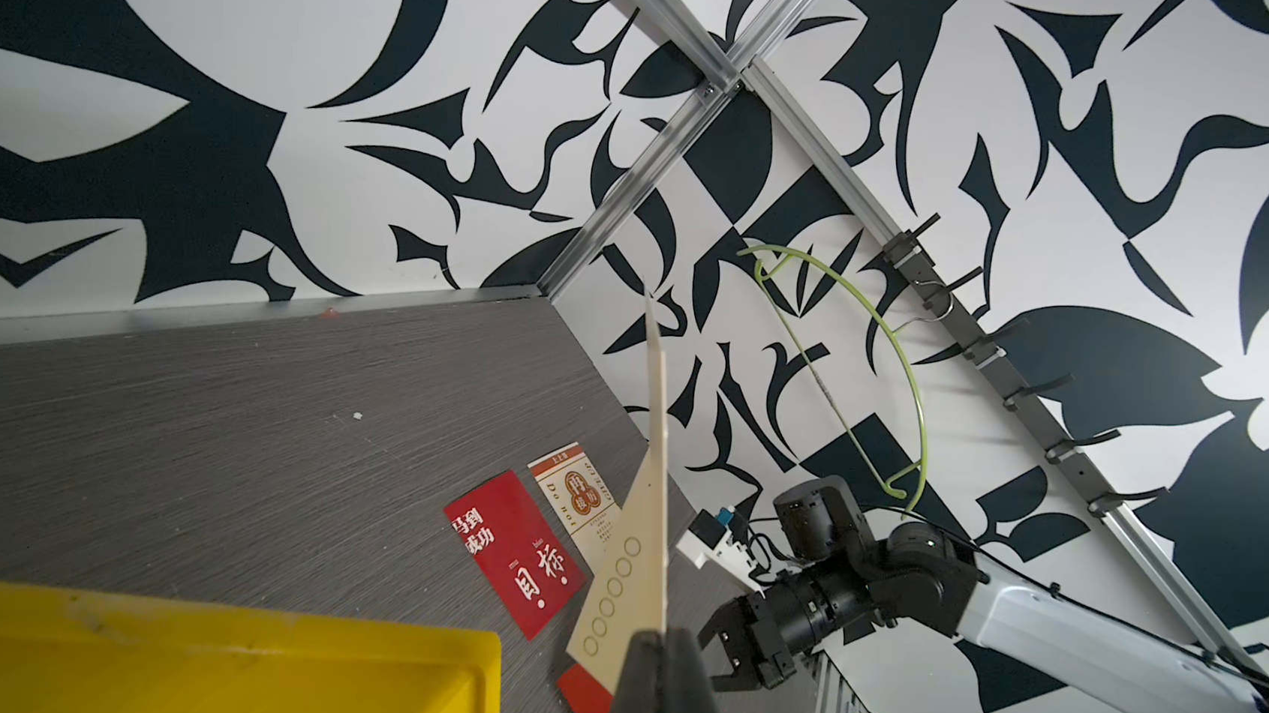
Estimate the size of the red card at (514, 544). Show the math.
True size: about 14.3 cm
Edges: (477, 489), (558, 610)
Size in pixels = sqrt((558 - 477)^2 + (610 - 489)^2) = 146 px
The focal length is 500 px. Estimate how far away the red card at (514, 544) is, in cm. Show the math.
Distance from the camera = focal length * true size / size in pixels = 500 * 14.3 / 146 = 49.0 cm
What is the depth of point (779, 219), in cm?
74.1
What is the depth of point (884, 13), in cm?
62.8
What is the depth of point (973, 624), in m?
0.41
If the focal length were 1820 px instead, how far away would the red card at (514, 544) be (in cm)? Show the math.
Distance from the camera = focal length * true size / size in pixels = 1820 * 14.3 / 146 = 178.3 cm
